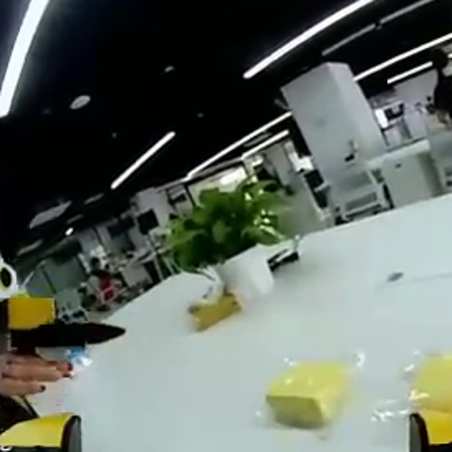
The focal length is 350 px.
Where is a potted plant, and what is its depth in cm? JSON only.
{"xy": [221, 234], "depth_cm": 87.6}
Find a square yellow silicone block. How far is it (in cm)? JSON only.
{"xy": [305, 396], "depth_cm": 37.9}
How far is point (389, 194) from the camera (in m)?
3.112
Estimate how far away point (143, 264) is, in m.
6.032
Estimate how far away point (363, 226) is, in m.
1.174
